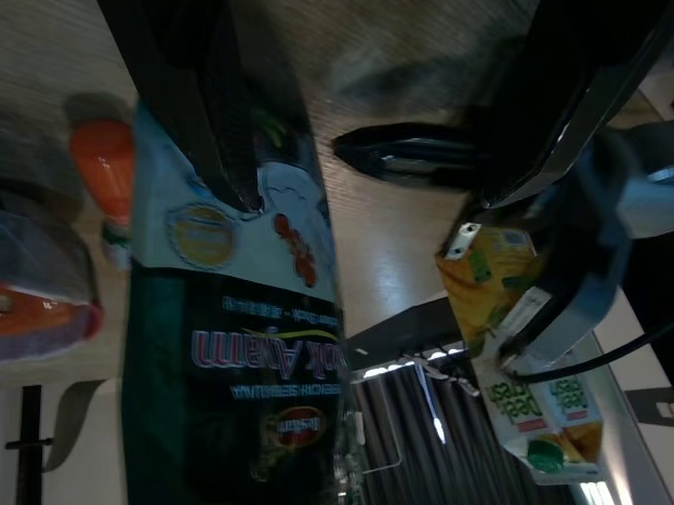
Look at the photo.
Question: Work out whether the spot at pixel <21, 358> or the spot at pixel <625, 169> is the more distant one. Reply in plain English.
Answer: I'd go with the spot at pixel <21, 358>.

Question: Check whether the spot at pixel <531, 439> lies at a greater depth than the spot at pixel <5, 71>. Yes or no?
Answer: yes

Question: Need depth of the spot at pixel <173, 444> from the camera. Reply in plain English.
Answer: It's roughly 12.3 centimeters from the lens.

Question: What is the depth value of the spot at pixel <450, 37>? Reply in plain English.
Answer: 19.5 centimeters from the camera.

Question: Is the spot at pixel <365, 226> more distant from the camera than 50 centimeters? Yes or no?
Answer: no

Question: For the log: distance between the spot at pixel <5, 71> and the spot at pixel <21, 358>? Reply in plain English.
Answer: About 17.1 centimeters.

